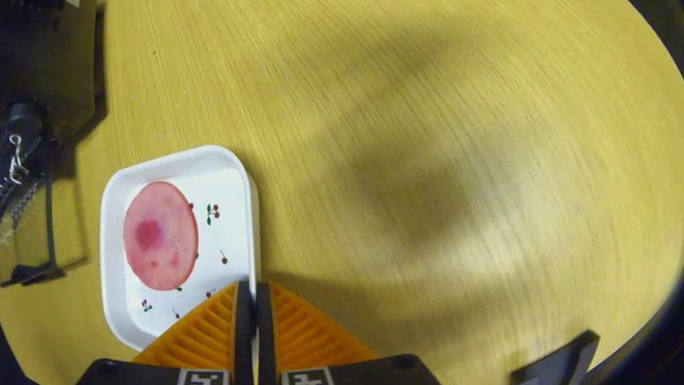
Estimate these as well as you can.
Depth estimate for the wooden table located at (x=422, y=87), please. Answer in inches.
Relative to the camera, the wooden table located at (x=422, y=87) sits at a depth of 6.1 inches.
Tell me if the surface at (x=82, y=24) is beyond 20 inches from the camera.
no
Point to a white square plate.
(x=231, y=194)
